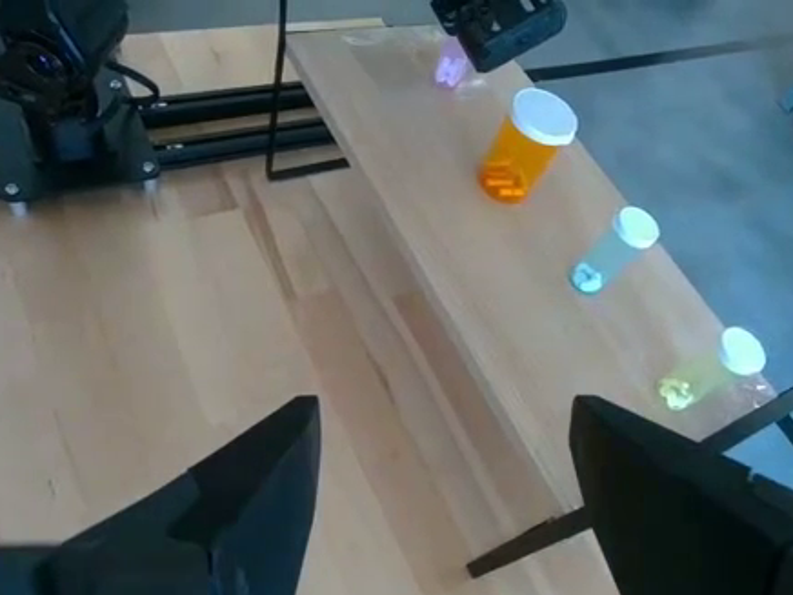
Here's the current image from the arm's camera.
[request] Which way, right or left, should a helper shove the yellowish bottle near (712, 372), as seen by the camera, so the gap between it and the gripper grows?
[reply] right
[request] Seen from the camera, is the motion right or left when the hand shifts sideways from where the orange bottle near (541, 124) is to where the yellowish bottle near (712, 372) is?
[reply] right
